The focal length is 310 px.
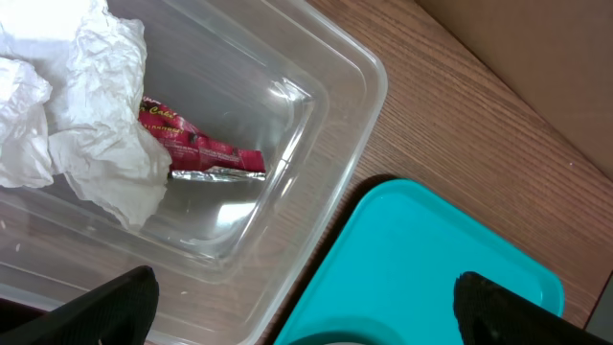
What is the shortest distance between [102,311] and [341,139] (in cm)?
23.2

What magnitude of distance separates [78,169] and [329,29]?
0.179 metres

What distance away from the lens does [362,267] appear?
30.1 cm

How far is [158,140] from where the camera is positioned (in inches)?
8.41

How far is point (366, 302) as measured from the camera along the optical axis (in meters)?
0.307

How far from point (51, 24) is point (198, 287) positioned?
0.706 ft

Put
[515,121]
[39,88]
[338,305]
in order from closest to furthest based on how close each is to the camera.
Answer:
[39,88], [338,305], [515,121]

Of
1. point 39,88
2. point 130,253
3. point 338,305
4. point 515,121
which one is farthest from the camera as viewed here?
point 515,121

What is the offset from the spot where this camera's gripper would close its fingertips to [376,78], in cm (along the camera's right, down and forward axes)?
(3.8, -8.5, 7.3)

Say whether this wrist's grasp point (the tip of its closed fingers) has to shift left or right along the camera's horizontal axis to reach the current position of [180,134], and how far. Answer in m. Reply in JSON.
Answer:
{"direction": "left", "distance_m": 0.089}

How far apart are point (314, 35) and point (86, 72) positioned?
0.455 ft

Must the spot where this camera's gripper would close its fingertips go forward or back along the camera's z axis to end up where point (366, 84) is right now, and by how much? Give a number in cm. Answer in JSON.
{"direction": "forward", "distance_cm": 8.2}

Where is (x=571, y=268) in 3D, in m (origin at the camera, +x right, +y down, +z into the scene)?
(0.332, 0.120, 0.387)

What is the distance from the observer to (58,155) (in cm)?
19.5

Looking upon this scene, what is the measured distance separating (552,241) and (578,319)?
0.125 meters

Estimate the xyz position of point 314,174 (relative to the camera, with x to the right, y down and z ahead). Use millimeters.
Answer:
(6, 1, 278)

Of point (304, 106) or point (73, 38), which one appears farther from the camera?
point (304, 106)

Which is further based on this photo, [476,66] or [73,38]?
[476,66]

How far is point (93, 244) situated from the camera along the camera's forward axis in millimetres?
235

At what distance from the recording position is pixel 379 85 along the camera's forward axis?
0.168 m

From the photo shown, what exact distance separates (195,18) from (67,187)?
157 millimetres

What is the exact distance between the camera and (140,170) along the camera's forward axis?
0.658 feet

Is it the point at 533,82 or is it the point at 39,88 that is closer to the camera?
the point at 39,88

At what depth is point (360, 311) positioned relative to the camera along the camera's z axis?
1.006 ft

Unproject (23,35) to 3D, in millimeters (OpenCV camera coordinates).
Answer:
(-181, -87, 196)

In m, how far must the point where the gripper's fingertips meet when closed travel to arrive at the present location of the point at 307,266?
0.197

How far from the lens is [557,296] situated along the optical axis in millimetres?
359
